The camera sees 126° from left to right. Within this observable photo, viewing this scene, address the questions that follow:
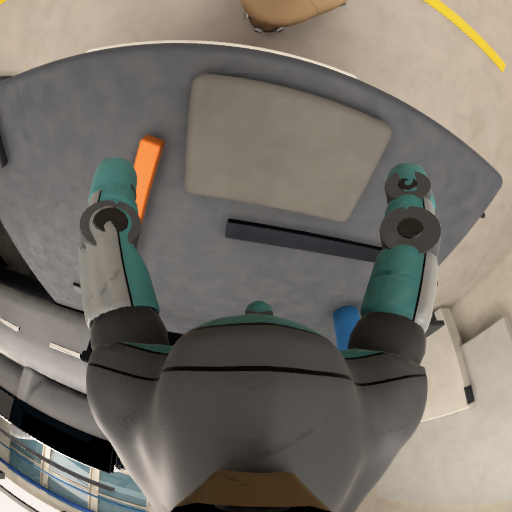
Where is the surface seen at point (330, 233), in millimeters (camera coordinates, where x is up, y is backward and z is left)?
(38, -374, -124)

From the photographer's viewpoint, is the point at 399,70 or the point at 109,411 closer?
the point at 109,411

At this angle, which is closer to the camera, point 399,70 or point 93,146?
point 93,146

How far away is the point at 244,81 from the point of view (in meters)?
0.19

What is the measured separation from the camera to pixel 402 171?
84mm

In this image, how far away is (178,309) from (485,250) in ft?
10.36

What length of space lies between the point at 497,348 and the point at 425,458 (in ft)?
6.65

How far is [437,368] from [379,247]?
3.46 m

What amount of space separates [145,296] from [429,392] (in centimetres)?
394.2

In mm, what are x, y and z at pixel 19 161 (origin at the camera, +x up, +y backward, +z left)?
(175, -244, 438)

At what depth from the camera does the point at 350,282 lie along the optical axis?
0.47m

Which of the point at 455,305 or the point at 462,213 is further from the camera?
the point at 455,305

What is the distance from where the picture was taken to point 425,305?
0.170ft

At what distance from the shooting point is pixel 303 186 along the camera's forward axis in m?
0.28

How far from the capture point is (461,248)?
179.6cm

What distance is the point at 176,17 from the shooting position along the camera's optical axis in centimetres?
67.2

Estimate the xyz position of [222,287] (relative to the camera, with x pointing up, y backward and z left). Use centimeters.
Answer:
(-6.8, -49.7, 7.2)

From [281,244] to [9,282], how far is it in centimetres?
256.8

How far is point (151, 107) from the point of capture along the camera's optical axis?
22.5 cm

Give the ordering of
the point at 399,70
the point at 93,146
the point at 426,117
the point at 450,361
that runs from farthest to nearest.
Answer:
the point at 450,361
the point at 399,70
the point at 93,146
the point at 426,117

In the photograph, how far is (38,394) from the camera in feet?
3.32

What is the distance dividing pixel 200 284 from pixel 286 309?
21.9 cm

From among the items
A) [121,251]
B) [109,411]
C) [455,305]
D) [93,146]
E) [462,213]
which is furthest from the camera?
[455,305]
